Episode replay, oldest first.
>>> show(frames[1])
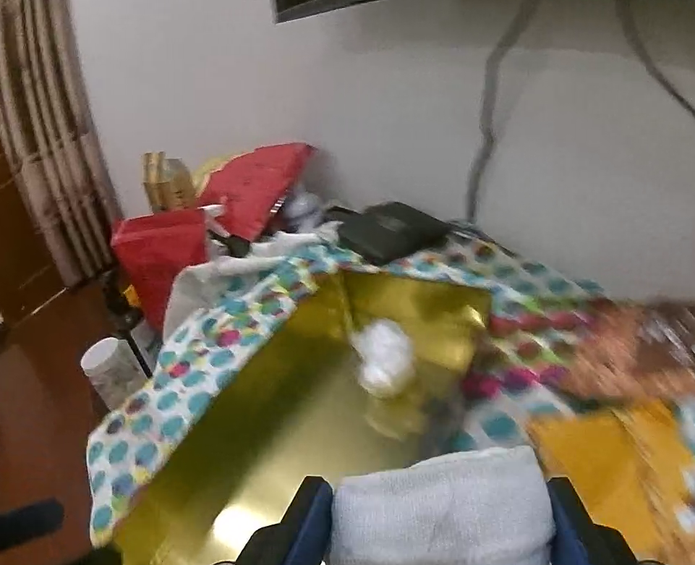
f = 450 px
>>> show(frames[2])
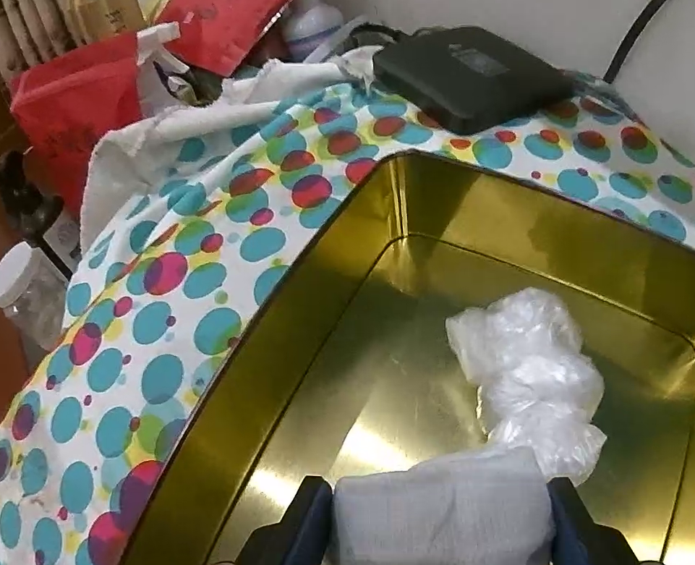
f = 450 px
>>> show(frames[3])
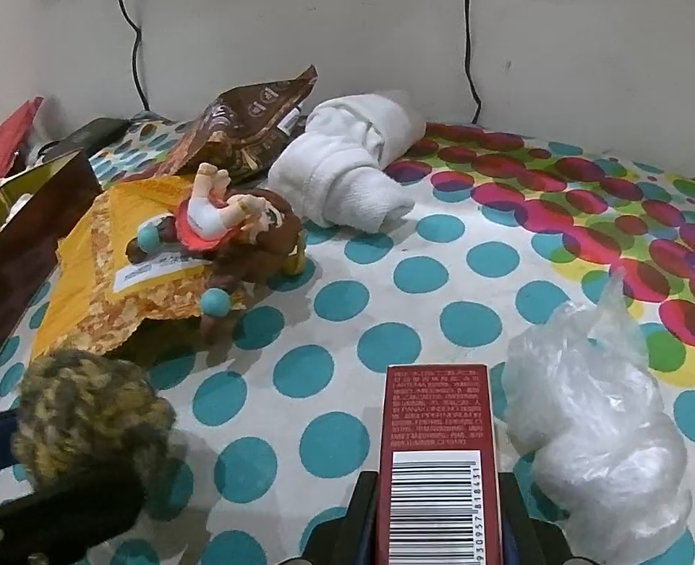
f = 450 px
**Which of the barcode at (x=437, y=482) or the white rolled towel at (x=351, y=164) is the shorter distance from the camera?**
The barcode

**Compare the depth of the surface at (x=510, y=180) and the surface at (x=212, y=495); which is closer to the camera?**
The surface at (x=212, y=495)

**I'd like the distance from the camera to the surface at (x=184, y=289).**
18 cm

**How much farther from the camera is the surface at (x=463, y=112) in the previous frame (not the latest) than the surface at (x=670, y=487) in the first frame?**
8 cm

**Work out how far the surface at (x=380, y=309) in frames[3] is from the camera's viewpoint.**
18 cm

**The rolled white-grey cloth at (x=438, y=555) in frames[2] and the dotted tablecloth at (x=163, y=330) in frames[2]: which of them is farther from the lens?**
The dotted tablecloth

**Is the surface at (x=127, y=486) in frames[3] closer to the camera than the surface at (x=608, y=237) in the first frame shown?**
Yes

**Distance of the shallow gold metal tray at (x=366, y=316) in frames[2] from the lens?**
19 cm

